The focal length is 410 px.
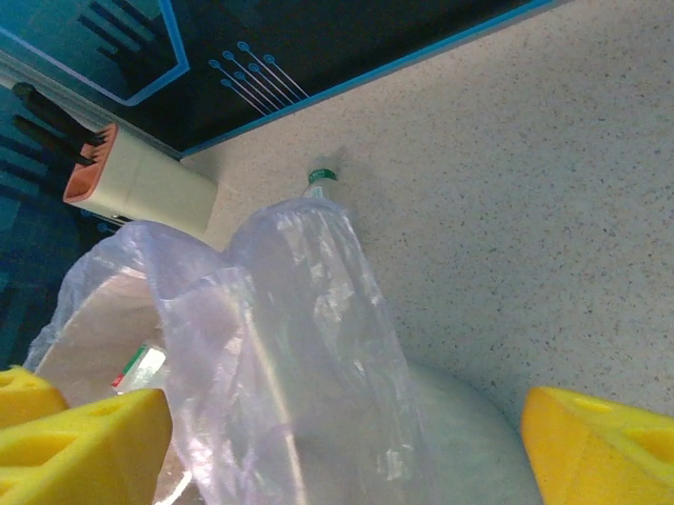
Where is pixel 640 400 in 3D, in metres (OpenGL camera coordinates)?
(0.224, -0.107, -0.302)

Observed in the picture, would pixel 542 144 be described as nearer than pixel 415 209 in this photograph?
Yes

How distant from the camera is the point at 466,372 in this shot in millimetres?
388

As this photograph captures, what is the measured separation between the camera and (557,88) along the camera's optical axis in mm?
424

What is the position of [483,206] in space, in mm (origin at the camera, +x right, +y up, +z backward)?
(153, 53, -432)

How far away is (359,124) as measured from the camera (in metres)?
0.594

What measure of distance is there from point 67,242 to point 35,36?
1.184 ft

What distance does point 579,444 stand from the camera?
7.3 centimetres

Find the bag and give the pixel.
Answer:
(305, 346)

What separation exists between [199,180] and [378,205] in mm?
388

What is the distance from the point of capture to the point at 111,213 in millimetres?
675

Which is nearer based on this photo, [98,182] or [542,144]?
[542,144]

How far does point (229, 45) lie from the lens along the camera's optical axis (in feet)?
2.076

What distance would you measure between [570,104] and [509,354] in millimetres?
256

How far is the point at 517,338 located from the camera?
36.9cm

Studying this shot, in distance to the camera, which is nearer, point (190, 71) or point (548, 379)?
point (548, 379)

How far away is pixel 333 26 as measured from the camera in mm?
572

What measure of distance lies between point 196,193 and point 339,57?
0.342 meters
